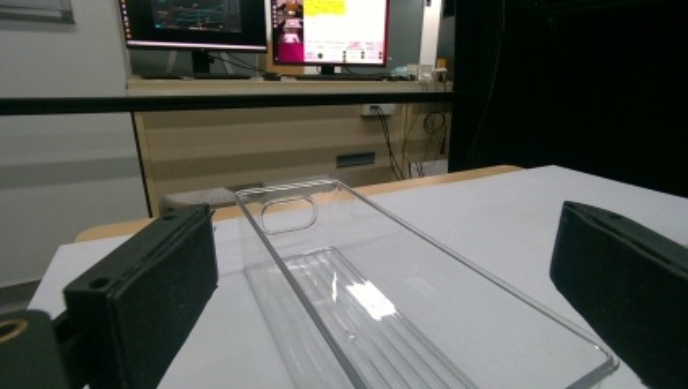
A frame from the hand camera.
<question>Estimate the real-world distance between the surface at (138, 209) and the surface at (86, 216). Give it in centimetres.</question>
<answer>My estimate is 16.2 centimetres.</answer>
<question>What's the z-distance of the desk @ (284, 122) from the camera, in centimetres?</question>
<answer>That's 150.2 centimetres.</answer>
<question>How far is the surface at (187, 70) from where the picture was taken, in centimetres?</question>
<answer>Maybe 189.4 centimetres.</answer>
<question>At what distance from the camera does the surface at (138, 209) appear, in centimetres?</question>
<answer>It's roughly 131.3 centimetres from the lens.</answer>
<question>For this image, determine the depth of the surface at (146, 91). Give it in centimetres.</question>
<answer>122.2 centimetres.</answer>
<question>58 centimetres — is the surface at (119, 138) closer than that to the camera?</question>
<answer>No</answer>
